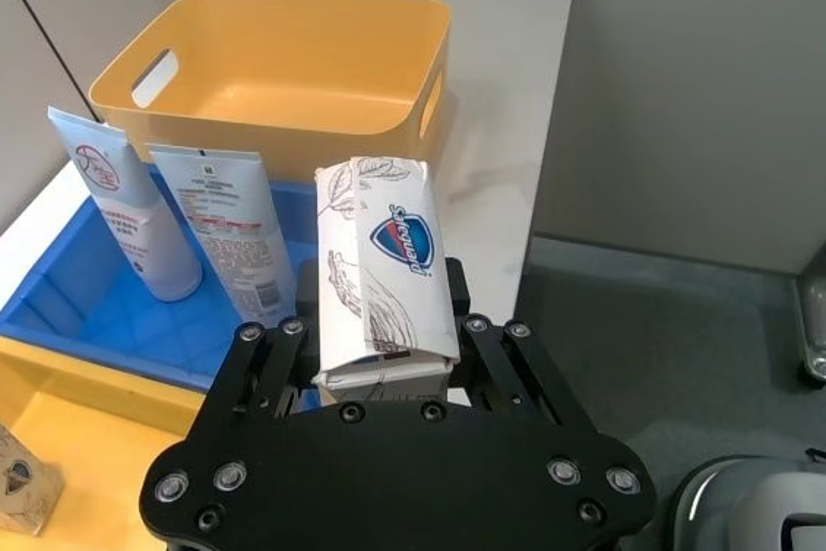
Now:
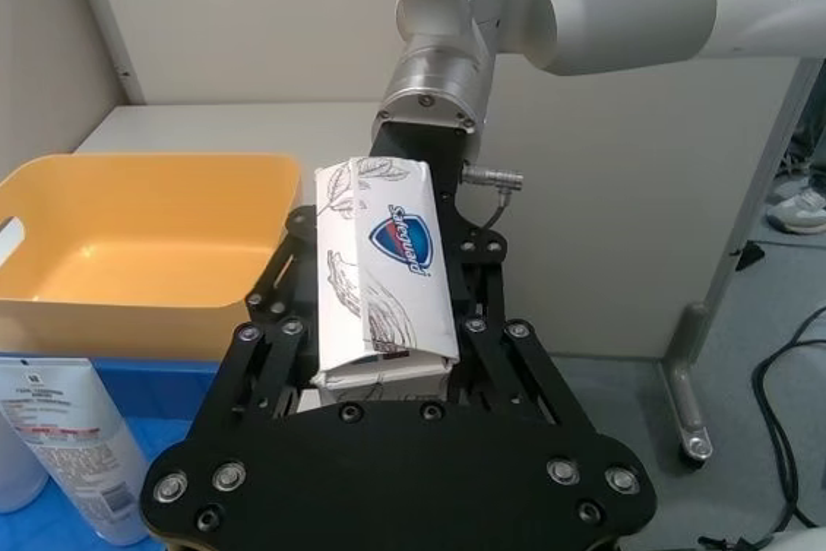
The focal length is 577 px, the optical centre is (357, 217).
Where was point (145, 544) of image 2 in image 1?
hidden
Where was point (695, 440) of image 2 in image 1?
[820, 360]
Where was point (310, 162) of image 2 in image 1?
[449, 21]
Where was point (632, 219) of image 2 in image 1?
[798, 116]
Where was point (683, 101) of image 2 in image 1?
out of view
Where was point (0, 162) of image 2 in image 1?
[153, 2]
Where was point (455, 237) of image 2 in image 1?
moved
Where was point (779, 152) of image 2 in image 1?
out of view
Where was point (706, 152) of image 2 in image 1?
out of view
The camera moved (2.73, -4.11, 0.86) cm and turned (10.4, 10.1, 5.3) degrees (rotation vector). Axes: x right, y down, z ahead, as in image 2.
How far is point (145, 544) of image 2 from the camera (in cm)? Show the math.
Match in image 1: hidden, so can't triangulate
Estimated depth ≈ 36.2 cm
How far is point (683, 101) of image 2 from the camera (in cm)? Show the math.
Match in image 1: out of view, so can't triangulate
Estimated depth ≈ 78.7 cm
